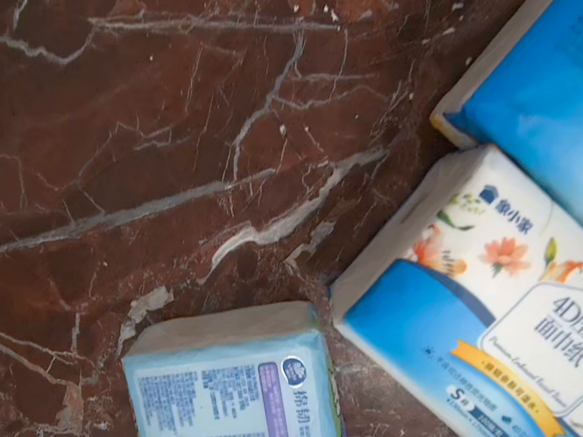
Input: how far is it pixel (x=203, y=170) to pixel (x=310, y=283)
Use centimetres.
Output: 8.8 cm
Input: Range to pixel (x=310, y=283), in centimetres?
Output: 25.3 cm
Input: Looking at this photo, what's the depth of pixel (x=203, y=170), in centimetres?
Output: 24.7 cm
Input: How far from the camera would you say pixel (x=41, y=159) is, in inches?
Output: 9.7 in
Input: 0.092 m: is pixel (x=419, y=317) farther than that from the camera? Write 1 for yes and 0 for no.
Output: 1
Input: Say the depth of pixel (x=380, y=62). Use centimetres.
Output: 24.2 cm
